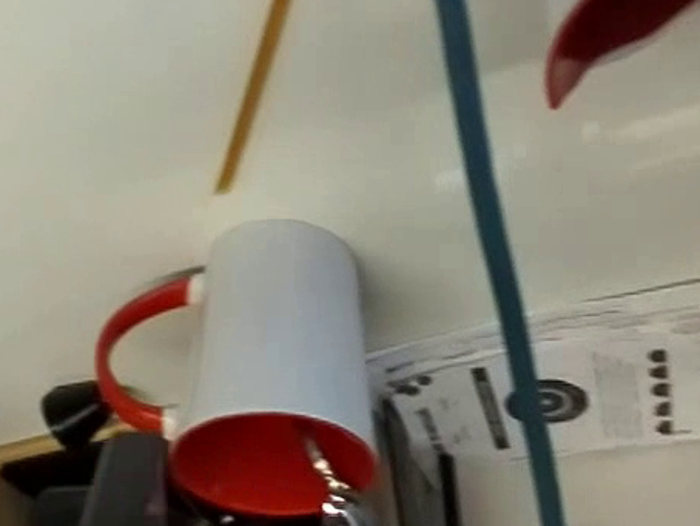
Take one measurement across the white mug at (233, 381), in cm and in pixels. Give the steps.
True span ~ 12.9 cm
Opposite edges: (218, 239), (247, 513)
Span in pixels = sqrt((247 - 218)**2 + (513 - 239)**2) = 276 px
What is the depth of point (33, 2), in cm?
43.4
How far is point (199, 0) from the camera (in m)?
0.43
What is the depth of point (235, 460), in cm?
51.7
